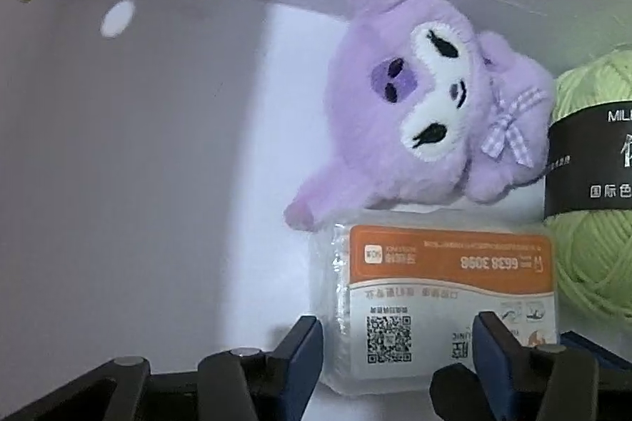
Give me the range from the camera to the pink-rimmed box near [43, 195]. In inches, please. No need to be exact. Roughly 6 inches from the viewpoint.
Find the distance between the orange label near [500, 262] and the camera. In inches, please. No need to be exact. Around 7 inches.
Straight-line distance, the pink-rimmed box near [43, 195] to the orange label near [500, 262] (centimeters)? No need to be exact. Looks like 16 centimeters.
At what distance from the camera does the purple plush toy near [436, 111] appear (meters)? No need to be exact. The camera is 0.18 meters from the purple plush toy near [436, 111].
